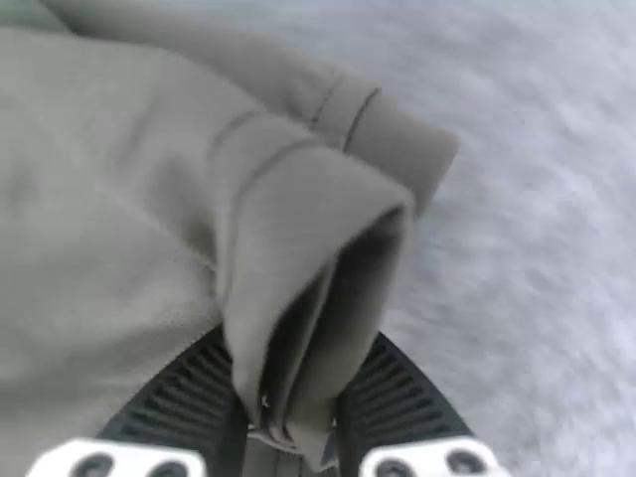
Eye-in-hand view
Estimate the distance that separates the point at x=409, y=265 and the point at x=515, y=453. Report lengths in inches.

About 2.6in

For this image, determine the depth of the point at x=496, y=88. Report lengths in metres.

About 0.118m

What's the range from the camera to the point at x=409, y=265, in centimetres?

About 12.7cm

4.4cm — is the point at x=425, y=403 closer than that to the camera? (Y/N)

N

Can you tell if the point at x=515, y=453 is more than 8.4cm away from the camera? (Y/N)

Y

